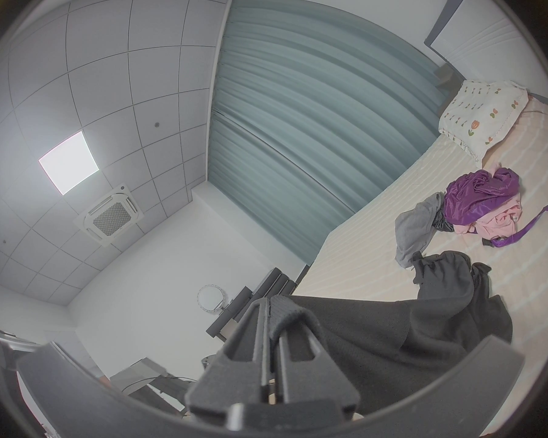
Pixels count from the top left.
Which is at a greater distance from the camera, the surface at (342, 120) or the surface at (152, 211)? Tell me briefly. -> Probably the surface at (152, 211).
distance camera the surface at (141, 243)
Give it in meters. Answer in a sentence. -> Its depth is about 2.57m.
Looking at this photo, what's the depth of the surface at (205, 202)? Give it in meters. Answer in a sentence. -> It's about 3.08m away.
